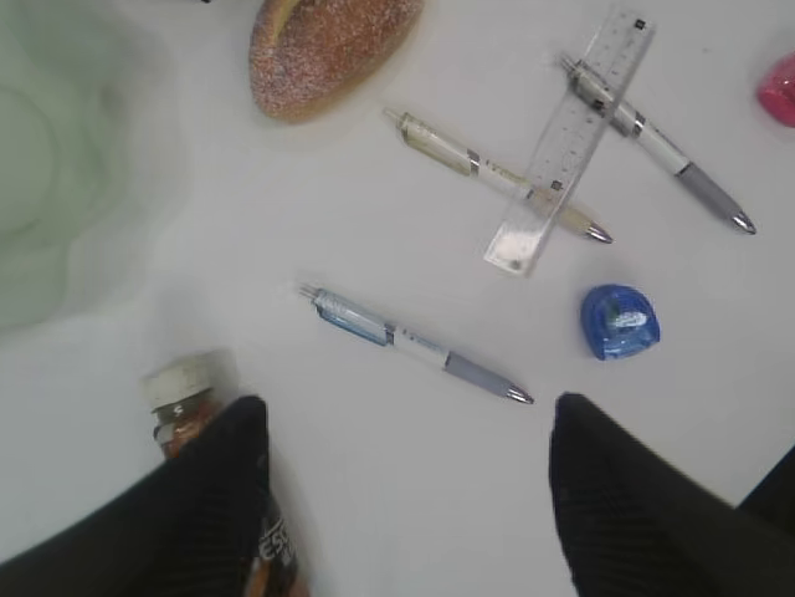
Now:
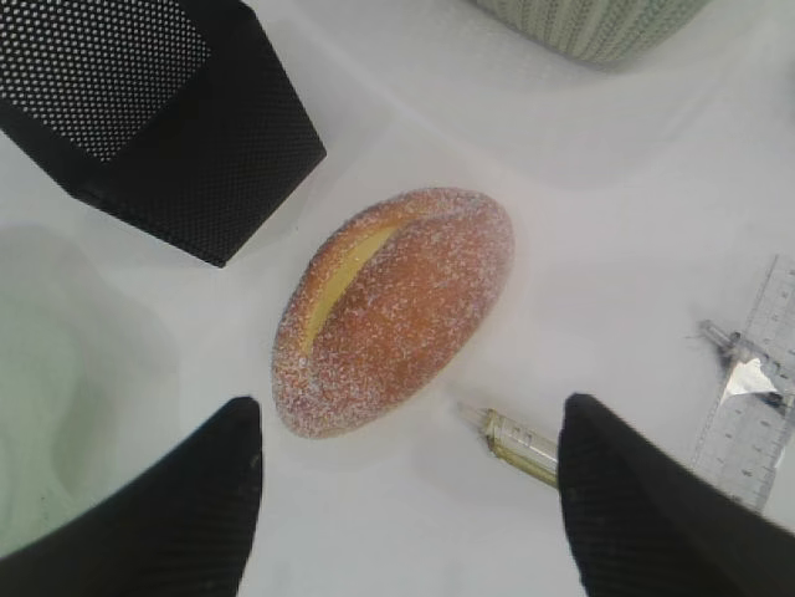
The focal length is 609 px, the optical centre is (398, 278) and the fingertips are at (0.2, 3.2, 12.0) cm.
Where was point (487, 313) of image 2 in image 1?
[402, 23]
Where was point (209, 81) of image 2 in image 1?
out of view
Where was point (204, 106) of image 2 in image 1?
out of view
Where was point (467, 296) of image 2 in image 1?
[386, 3]
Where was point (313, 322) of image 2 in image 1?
[279, 19]
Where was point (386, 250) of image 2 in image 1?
out of view
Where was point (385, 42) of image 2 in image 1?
out of view
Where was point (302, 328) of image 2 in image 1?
[271, 24]
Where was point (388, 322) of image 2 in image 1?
[330, 15]
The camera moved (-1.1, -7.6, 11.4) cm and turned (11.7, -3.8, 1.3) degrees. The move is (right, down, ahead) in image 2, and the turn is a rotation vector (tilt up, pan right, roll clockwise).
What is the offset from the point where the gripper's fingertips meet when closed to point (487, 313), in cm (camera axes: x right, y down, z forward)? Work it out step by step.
Same point in image 1: (402, 23)
Lens distortion: small
With the camera's turn undone = (402, 23) rotated by (-11.7, 3.8, -1.3) degrees = (437, 159)
Parallax in y = 159 - 313 = -154 px
Pixels from centre = 159 - 278 = -119 px
Depth = (focal length * move down - pixels from centre * move ahead) / parallax = (609 * (-7.6) - (-119) * 11.4) / (-154) = (-4628.4 - (-1356.6)) / (-154) = -3271.8 / (-154) = 21.2 cm
Right of the camera = (x - centre x) * depth / focal length = (487 - 398) * 21.2 / 609 = 3.1 cm
Down from the camera = (y - centre y) * depth / focal length = (313 - 278) * 21.2 / 609 = 1.2 cm
From the fingertips = (right, down, depth) - fingertips = (3.1, 1.2, 21.2) - (0.2, 3.2, 12.0) = (2.9, -2.0, 9.2) cm
If I closed now, would that point be between the fingertips? no
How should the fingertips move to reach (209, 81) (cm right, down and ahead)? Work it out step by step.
Same point in image 1: out of view, so can't triangulate
Depth by eye ~ 17.4 cm
Right of the camera = (x - centre x) * depth / focal length = (209 - 398) * 17.4 / 609 = -5.4 cm
Down from the camera = (y - centre y) * depth / focal length = (81 - 278) * 17.4 / 609 = -5.6 cm
From the fingertips = (right, down, depth) - fingertips = (-5.4, -5.6, 17.4) - (0.2, 3.2, 12.0) = (-5.6, -8.8, 5.4) cm
If I closed now, would that point be between the fingertips? no
